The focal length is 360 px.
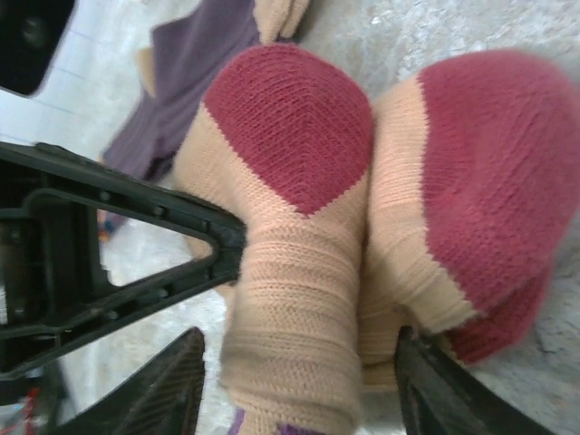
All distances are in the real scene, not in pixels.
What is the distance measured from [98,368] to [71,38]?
598 millimetres

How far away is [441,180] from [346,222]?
0.081 feet

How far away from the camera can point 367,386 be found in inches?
3.96

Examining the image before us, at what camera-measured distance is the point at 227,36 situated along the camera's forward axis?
0.190 m

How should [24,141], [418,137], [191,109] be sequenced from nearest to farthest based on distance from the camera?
[418,137], [191,109], [24,141]

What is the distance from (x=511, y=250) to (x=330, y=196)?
4.2 centimetres

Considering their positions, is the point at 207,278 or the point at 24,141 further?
the point at 24,141

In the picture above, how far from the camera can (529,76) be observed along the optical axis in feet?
0.242

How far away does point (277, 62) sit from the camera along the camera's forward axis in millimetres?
96

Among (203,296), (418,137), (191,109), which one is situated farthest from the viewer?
(191,109)

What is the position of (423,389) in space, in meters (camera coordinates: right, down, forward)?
(0.028, 0.036, 0.075)

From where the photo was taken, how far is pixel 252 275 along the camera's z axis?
0.288 feet

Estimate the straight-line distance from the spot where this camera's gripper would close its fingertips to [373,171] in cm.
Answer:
5.1

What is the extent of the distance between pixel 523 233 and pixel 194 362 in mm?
77

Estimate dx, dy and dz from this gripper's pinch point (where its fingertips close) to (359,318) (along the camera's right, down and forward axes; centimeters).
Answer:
(1.6, -0.8, 0.1)

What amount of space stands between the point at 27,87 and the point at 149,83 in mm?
139

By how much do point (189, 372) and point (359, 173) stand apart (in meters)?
0.065

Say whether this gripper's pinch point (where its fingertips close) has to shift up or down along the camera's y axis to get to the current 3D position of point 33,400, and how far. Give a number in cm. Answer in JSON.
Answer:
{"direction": "down", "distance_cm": 15.7}

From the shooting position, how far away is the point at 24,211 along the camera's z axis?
0.301 feet

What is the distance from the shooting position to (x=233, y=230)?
0.346ft

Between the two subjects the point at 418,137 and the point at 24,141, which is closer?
the point at 418,137

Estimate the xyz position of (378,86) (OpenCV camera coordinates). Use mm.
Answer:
(30, -47, 125)

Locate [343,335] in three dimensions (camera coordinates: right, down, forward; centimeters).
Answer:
(1.1, 2.7, 8.1)

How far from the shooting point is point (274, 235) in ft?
0.288

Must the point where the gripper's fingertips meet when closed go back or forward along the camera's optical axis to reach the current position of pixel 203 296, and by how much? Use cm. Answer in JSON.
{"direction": "forward", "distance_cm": 9.0}

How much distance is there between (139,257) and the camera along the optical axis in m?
0.260

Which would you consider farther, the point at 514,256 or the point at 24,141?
the point at 24,141
